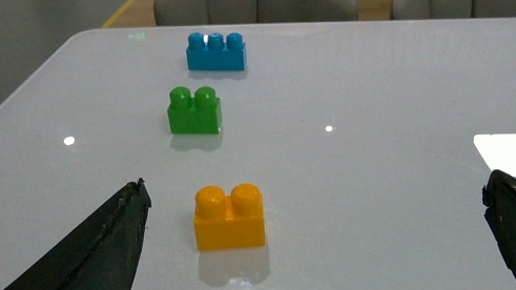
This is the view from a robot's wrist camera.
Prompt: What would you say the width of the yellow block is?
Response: About 0.062 m

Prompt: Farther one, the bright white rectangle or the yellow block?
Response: The bright white rectangle

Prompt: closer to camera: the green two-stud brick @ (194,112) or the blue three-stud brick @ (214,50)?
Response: The green two-stud brick

